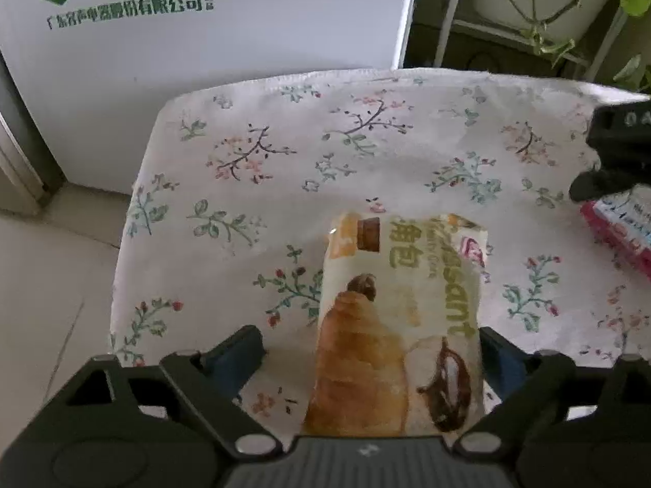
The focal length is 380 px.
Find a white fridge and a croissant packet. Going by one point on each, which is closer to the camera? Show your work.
White fridge: pixel (119, 6), depth: about 24.0 cm
Croissant packet: pixel (399, 349), depth: about 11.1 cm
Comparison: 11.1 < 24.0
Closer to the camera: croissant packet
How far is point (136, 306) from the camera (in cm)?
15.7
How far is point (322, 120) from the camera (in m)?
0.25
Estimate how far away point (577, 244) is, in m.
0.20
